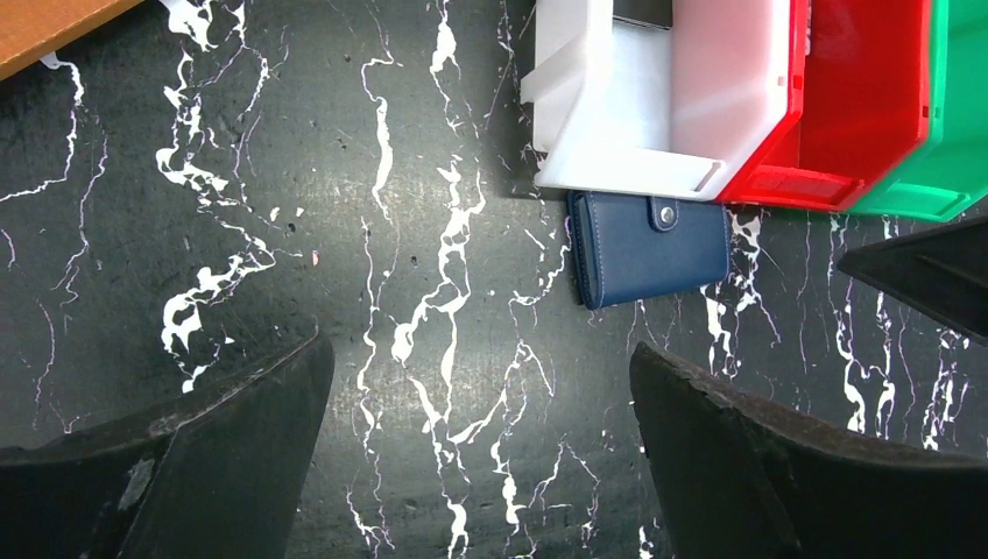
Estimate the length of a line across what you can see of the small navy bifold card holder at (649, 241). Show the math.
Actual size ≈ 6.0 cm
Edges: (646, 197), (657, 295)
Apparent size = √((657 − 646)² + (295 − 197)²) = 99 px
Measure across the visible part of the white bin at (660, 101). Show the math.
Actual size ≈ 14.0 cm
Edges: (522, 100), (787, 100)
Apparent size = 787 − 522 = 265 px
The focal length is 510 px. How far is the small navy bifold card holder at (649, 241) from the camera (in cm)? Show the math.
Distance from the camera = focal length × actual size ÷ apparent size = 510 × 6.0 ÷ 99 = 30.9 cm
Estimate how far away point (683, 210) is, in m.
0.31
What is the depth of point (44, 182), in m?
0.21
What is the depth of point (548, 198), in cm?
30.1
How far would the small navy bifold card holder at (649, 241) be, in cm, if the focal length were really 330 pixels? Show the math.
Distance from the camera = focal length × actual size ÷ apparent size = 330 × 6.0 ÷ 99 = 20.0 cm
